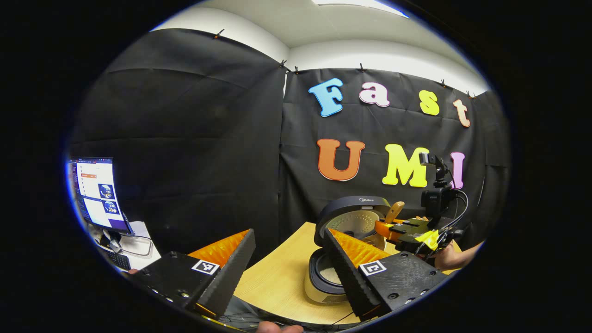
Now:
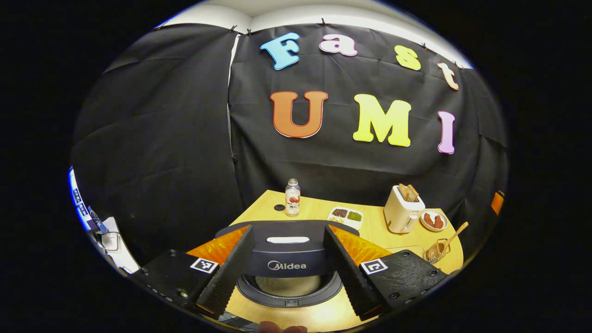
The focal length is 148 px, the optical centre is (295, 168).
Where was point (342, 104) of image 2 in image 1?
[375, 153]
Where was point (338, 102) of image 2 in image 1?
[372, 151]
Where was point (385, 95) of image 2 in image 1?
[409, 143]
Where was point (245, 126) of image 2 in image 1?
[292, 165]
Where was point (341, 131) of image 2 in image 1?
[372, 176]
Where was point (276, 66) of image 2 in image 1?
[323, 113]
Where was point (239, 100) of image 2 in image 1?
[289, 141]
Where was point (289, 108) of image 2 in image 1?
[332, 155]
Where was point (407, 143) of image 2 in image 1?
[424, 184]
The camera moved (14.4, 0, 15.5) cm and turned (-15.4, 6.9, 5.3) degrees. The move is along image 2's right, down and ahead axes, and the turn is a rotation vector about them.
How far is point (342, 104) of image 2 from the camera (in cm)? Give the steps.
Match in image 1: (375, 153)
Lens distortion: too large to triangulate
Depth by eye: about 67.1 cm
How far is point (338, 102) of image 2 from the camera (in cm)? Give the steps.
Match in image 1: (372, 151)
Lens distortion: too large to triangulate
Depth by eye: about 67.1 cm
